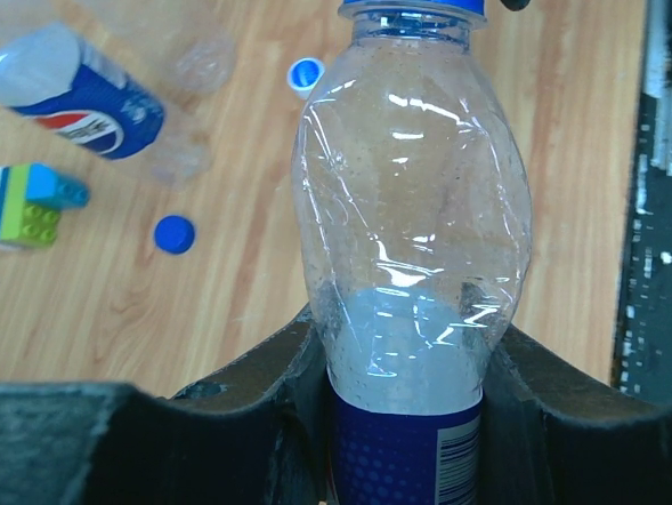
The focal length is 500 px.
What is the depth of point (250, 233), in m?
0.384
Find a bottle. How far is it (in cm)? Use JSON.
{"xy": [412, 197], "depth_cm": 9.2}
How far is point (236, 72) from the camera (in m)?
0.424
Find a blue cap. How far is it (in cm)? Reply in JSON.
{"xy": [173, 230], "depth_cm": 38.4}
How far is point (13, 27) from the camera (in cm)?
25.0
